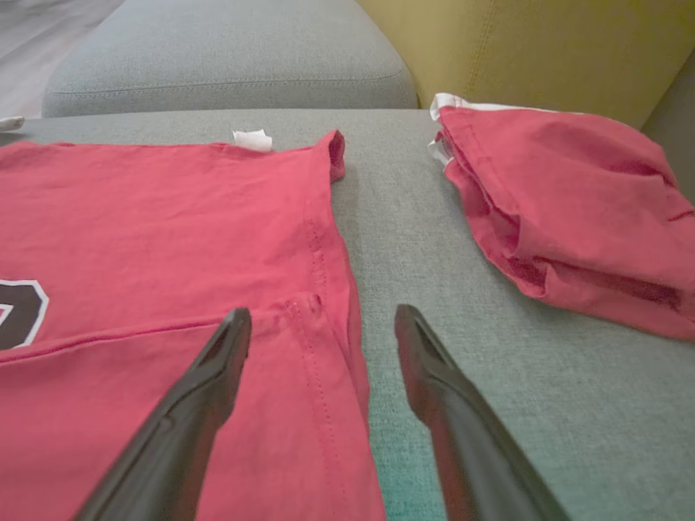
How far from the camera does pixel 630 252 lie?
0.584 ft

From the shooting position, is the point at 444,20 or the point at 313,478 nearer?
the point at 313,478

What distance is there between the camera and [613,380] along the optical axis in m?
0.160

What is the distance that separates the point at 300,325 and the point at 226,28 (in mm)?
579

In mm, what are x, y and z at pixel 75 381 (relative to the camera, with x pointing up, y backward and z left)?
(-47, -128, 107)

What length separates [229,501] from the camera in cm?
10.7

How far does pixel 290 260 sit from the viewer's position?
6.96 inches

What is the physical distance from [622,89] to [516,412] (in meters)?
0.541

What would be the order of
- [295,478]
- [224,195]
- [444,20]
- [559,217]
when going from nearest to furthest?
[295,478], [559,217], [224,195], [444,20]

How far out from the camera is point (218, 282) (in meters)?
0.170

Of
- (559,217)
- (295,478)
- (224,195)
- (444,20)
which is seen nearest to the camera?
(295,478)

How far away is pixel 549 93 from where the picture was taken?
490 mm

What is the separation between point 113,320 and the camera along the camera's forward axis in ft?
0.489

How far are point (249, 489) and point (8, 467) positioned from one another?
8.4 centimetres

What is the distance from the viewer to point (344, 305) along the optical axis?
15.4cm

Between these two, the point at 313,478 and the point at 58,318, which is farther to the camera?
the point at 58,318

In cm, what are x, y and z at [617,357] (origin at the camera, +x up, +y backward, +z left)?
(-4.5, -16.9, -12.5)

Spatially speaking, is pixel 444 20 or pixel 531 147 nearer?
pixel 531 147

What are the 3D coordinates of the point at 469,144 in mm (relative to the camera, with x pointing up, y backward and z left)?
(68, -222, -71)

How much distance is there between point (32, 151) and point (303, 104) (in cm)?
35.0

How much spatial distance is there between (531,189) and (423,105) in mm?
442

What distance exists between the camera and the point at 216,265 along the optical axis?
6.99 inches

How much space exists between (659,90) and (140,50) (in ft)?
2.328
